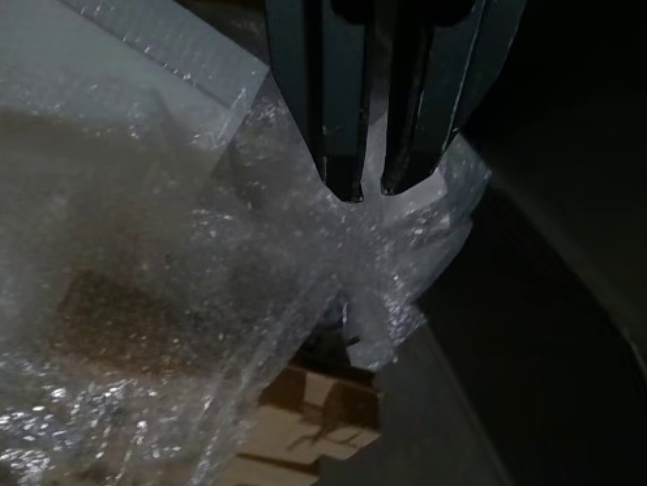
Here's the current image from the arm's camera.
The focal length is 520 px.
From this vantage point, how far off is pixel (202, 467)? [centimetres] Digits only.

41.6

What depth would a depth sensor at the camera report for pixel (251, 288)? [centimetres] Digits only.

42.4

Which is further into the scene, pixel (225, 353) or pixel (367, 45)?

pixel (225, 353)

